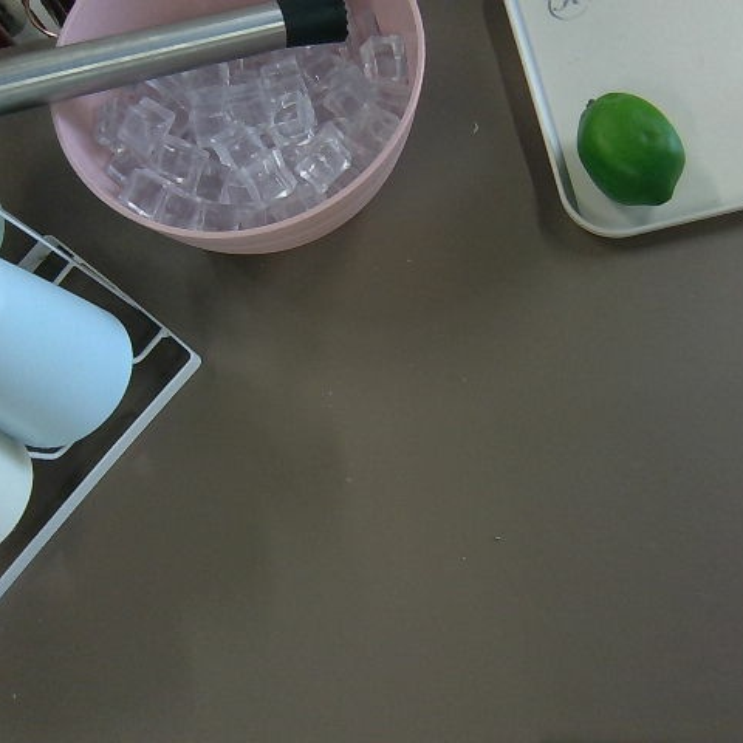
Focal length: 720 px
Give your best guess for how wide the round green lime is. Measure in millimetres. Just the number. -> 63
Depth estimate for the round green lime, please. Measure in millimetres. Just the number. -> 394
